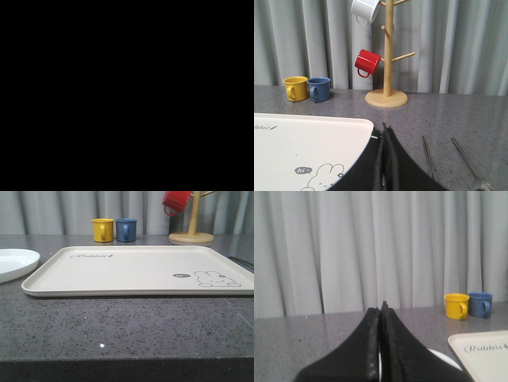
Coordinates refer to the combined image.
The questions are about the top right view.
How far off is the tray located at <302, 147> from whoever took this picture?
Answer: 42.0 centimetres
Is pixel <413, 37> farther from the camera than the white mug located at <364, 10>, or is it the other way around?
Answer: pixel <413, 37>
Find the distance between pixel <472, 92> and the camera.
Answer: 74.2 centimetres
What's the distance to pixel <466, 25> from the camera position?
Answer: 67.8 centimetres
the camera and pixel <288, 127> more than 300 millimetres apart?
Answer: yes
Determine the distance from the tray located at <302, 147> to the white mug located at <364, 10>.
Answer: 39.2 centimetres
